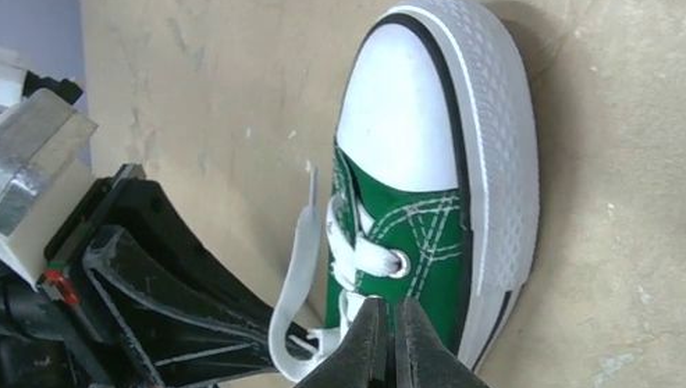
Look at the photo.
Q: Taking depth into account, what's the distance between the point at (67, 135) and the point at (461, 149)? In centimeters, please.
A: roughly 14.9 cm
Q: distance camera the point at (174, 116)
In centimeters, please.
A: roughly 48.3 cm
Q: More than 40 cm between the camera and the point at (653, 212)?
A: no
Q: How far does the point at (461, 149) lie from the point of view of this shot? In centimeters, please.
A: roughly 18.0 cm
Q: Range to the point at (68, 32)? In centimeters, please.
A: roughly 74.1 cm
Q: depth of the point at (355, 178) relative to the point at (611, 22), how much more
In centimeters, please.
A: roughly 4.2 cm
